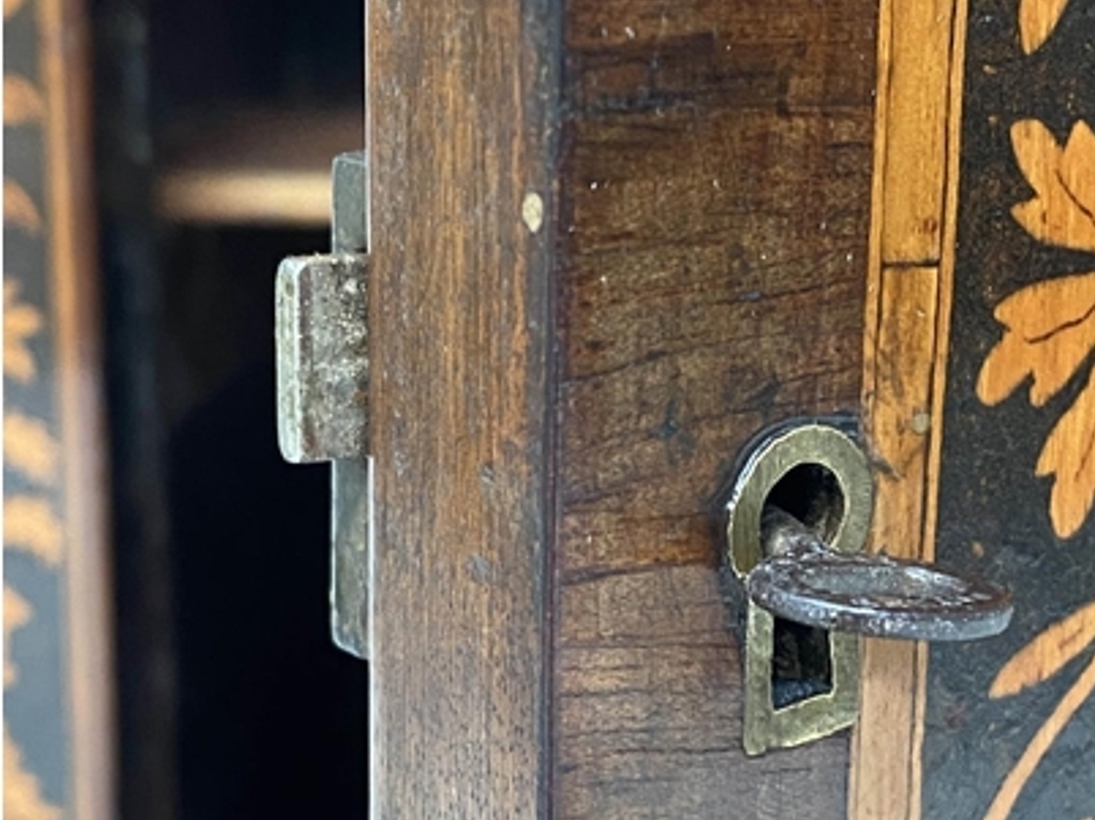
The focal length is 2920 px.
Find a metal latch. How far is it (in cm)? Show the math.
Position in the image: (330, 393)
Edge pixels: (336, 159), (347, 649)
Size in pixels = √((347 - 336)² + (649 - 159)²) = 490 px
Actual size ≈ 6.0 cm
Distance from the camera = focal length × actual size / size in pixels = 2920 × 6.0 / 490 = 35.8 cm
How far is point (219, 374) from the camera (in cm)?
41.9
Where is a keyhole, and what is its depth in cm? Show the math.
Position in the image: (788, 636)
Edge pixels: (794, 704), (810, 464)
Size in pixels = √((810 - 794)² + (704 - 464)²) = 241 px
Actual size ≈ 2.9 cm
Distance from the camera = focal length × actual size / size in pixels = 2920 × 2.9 / 241 = 35.1 cm
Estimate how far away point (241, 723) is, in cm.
42.6
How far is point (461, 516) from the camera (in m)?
0.343
